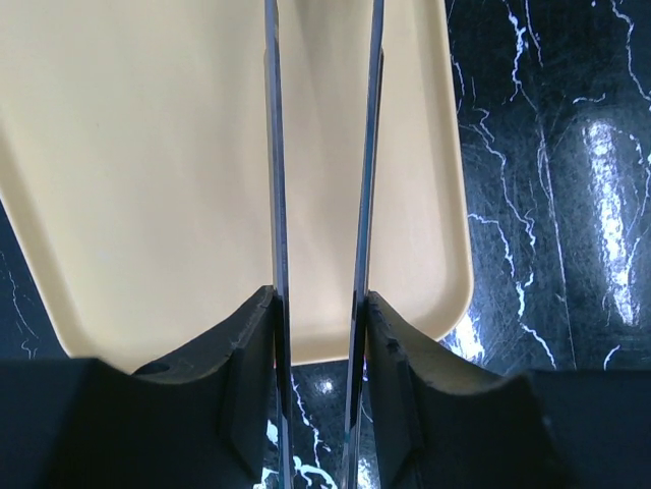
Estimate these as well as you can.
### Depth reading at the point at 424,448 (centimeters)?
6.2

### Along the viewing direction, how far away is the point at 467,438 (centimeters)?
5.1

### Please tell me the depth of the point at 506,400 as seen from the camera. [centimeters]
4.0

